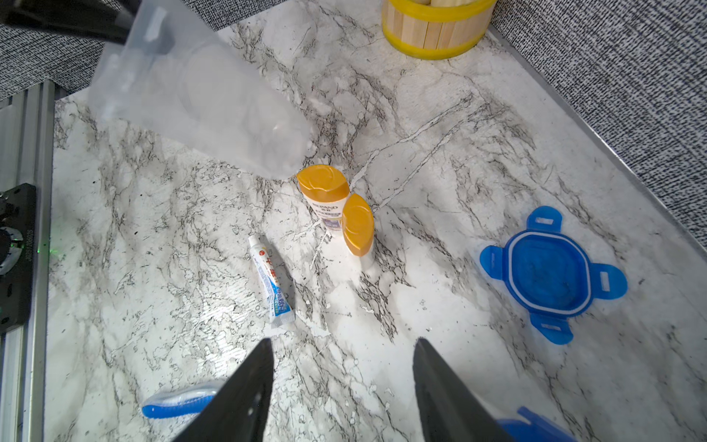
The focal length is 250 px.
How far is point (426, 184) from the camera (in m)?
0.31
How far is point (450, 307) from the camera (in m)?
0.26
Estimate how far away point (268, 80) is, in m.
0.40
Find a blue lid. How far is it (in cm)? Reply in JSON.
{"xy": [546, 269], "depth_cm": 26.1}
